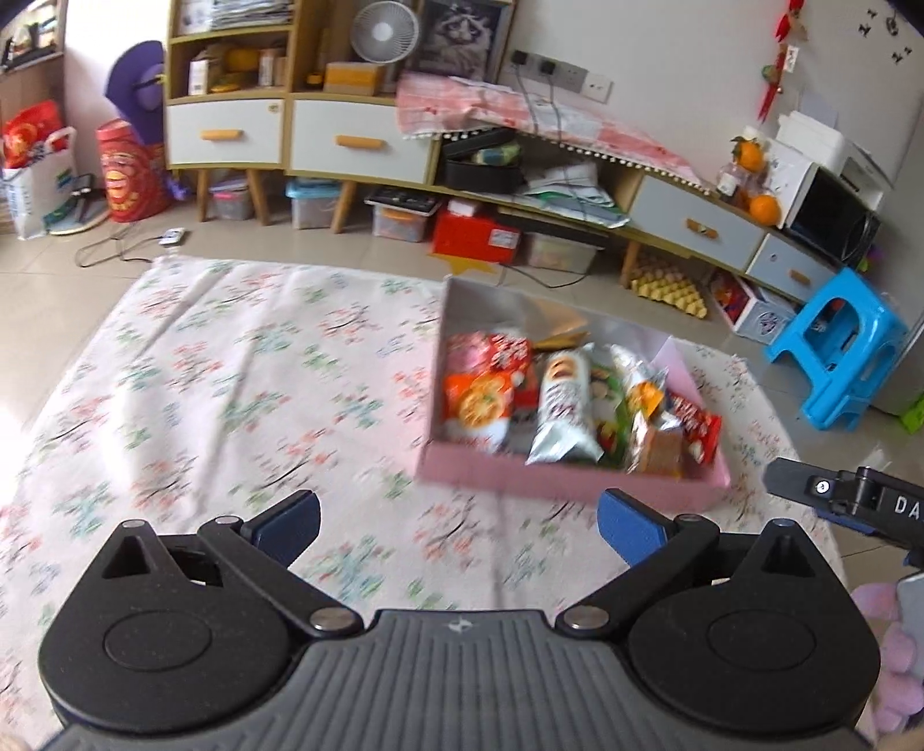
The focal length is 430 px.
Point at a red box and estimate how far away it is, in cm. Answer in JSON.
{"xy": [477, 234], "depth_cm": 110.6}
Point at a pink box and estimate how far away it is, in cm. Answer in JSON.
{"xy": [569, 483], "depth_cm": 28.5}
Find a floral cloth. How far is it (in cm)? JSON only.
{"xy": [231, 393], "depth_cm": 30.2}
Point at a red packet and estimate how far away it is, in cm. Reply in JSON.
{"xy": [696, 431], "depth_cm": 32.0}
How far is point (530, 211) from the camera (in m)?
1.06
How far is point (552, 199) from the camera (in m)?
1.02
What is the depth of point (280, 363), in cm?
33.4
